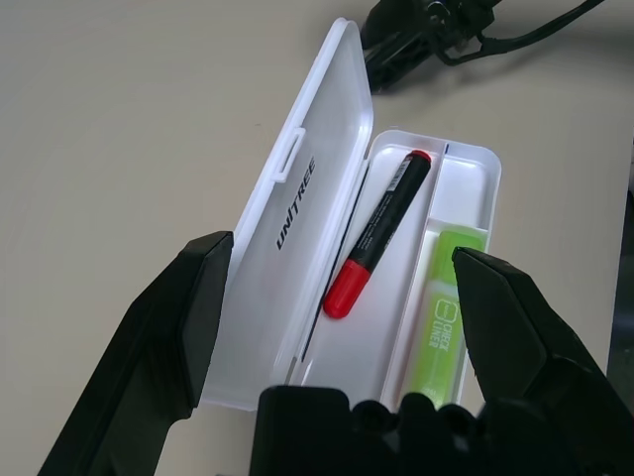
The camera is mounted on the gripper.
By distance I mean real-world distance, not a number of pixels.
The estimated distance from the spot at pixel (530, 416) to the spot at pixel (436, 174) is 219 mm.
The estimated distance from the spot at pixel (194, 279) to the spot at pixel (351, 366) is 152 mm.
The estimated distance from the spot at pixel (67, 361) to the spot at pixel (175, 145) is 168 mm.
The distance between the camera and the spot at pixel (67, 361) comes out to 237 mm.
The depth of the spot at pixel (194, 279) is 88 mm.
In this image, the spot at pixel (436, 174) is behind the spot at pixel (351, 366) by roughly 46 mm.
In this photo, of the spot at pixel (623, 191) and the spot at pixel (530, 416), the one closer to the camera is the spot at pixel (530, 416).
The range from the camera to the spot at pixel (175, 145) is 305 mm.
